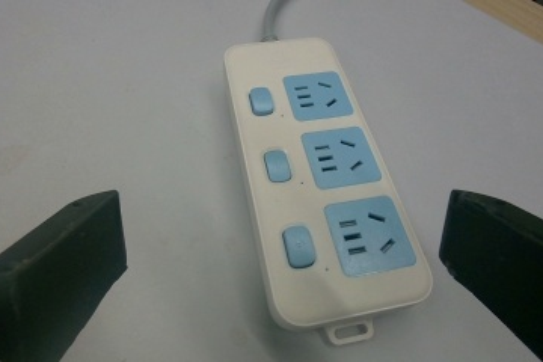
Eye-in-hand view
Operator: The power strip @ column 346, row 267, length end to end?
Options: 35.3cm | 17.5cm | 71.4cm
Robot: 17.5cm
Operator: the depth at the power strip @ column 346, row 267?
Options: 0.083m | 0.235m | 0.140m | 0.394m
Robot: 0.140m
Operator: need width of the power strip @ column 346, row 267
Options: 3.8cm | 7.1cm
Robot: 7.1cm
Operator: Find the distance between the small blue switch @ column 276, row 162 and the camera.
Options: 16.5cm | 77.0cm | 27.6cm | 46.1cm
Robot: 16.5cm
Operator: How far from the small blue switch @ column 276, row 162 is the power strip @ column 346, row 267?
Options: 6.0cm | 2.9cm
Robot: 6.0cm
